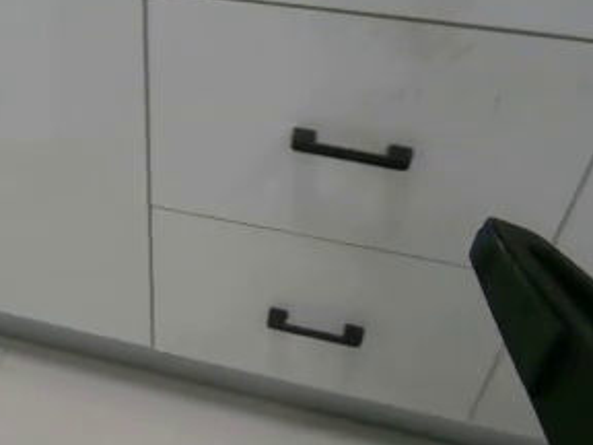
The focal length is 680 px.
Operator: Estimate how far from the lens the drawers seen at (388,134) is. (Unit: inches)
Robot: 23.3 inches
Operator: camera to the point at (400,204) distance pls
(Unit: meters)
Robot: 0.628 meters
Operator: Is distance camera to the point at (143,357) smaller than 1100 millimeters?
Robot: yes
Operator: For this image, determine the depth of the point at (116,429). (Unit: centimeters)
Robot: 79.4 centimeters
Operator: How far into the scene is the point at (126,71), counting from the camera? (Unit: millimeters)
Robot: 593 millimeters
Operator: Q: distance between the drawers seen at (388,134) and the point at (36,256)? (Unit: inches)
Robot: 16.2 inches
